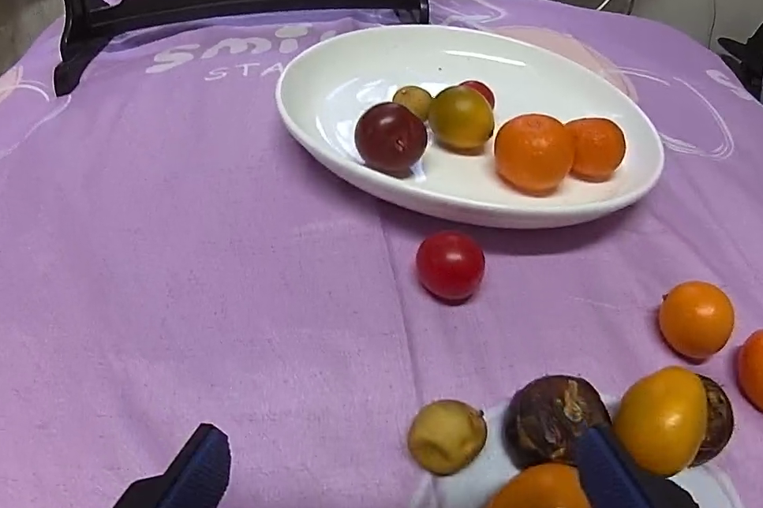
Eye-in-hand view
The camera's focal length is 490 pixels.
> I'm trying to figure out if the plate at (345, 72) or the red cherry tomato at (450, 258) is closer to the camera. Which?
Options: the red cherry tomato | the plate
the red cherry tomato
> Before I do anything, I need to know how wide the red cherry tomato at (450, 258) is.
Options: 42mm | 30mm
30mm
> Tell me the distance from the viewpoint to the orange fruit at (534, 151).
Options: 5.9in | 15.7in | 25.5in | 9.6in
9.6in
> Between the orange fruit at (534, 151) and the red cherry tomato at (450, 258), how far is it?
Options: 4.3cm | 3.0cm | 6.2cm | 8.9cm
8.9cm
